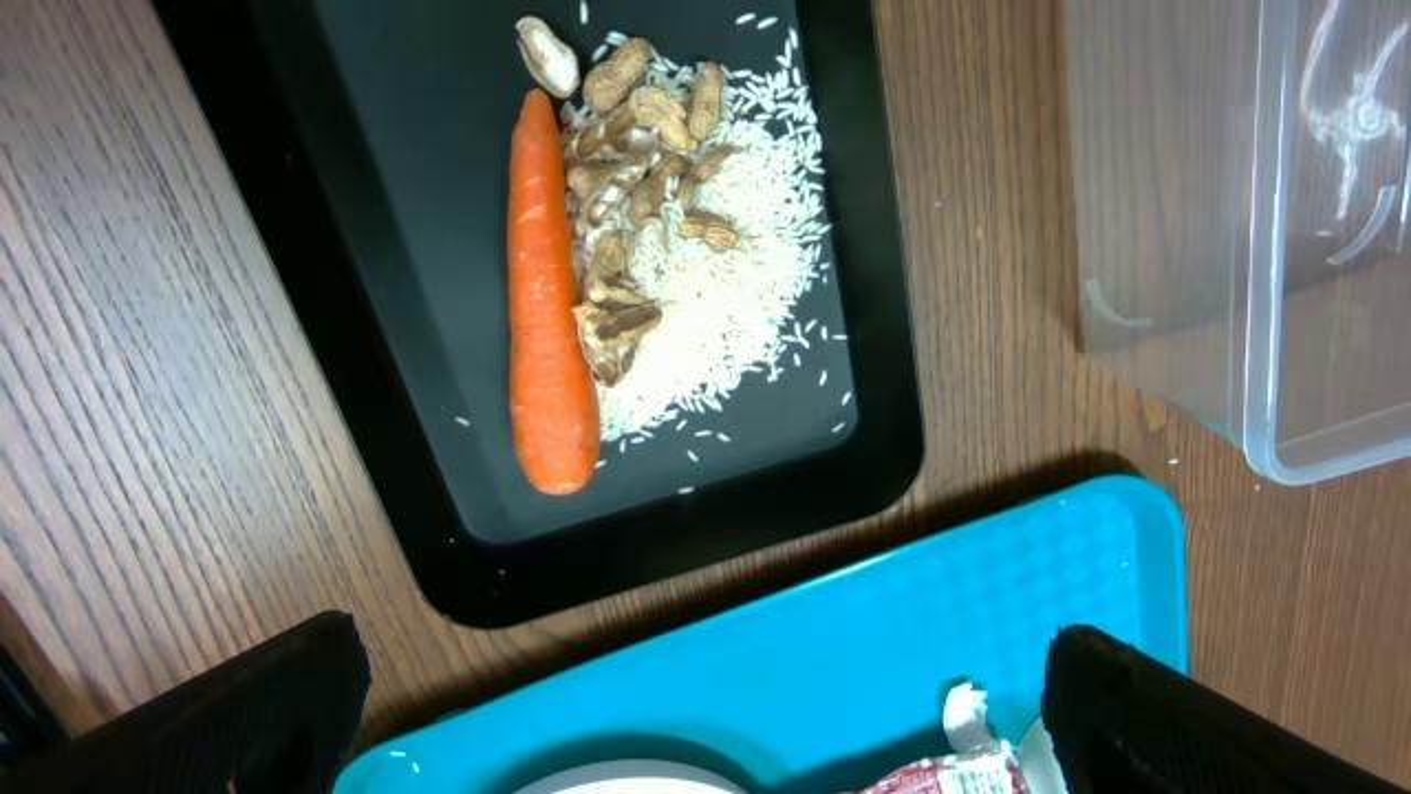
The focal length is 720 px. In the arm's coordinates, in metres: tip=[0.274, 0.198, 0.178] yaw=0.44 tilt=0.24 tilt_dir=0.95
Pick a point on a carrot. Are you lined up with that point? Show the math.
Carrot: pixel (552, 382)
Spot straight below the gripper: (608, 347)
Offset right in the image ~ -0.019 m
Offset up in the image ~ -0.011 m
Image right, in the arm's axes = (cos(yaw), sin(yaw)) = (cos(0.44), sin(0.44)) = (0.905, 0.426)
Image up, in the arm's axes = (-sin(yaw), cos(yaw)) = (-0.426, 0.905)
Move = offset right * image right + offset up * image up = -0.019 * (0.905, 0.426) + (-0.011) * (-0.426, 0.905) = (-0.013, -0.018) m
Target = tip + move = (0.274, 0.198) + (-0.013, -0.018) = (0.261, 0.180) m
Distance to move = sqrt((-0.013)**2 + (-0.018)**2) = 0.022 m
Lined up (within 0.02 m)? 0.022 >= 0.02, so no
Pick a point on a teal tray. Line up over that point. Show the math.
Teal tray: pixel (781, 695)
Spot straight below the gripper: (608, 347)
Offset right in the image ~ 0.078 m
Offset up in the image ~ -0.186 m
Image right, in the arm's axes = (cos(yaw), sin(yaw)) = (cos(0.44), sin(0.44)) = (0.905, 0.426)
Image up, in the arm's axes = (-sin(yaw), cos(yaw)) = (-0.426, 0.905)
Move = offset right * image right + offset up * image up = 0.078 * (0.905, 0.426) + (-0.186) * (-0.426, 0.905) = (0.150, -0.135) m
Target = tip + move = (0.274, 0.198) + (0.150, -0.135) = (0.424, 0.063) m
Distance to move = sqrt(0.150**2 + (-0.135)**2) = 0.202 m
Lined up before moving (within 0.02 m)? 0.202 >= 0.02, so no
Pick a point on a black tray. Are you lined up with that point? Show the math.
Black tray: pixel (375, 186)
Spot straight below the gripper: (608, 347)
Offset right in the image ~ -0.072 m
Offset up in the image ~ 0.051 m
Image right, in the arm's axes = (cos(yaw), sin(yaw)) = (cos(0.44), sin(0.44)) = (0.905, 0.426)
Image up, in the arm's axes = (-sin(yaw), cos(yaw)) = (-0.426, 0.905)
Move = offset right * image right + offset up * image up = -0.072 * (0.905, 0.426) + 0.051 * (-0.426, 0.905) = (-0.087, 0.015) m
Target = tip + move = (0.274, 0.198) + (-0.087, 0.015) = (0.187, 0.213) m
Distance to move = sqrt((-0.087)**2 + 0.015**2) = 0.088 m
Lined up (within 0.02 m)? 0.088 >= 0.02, so no
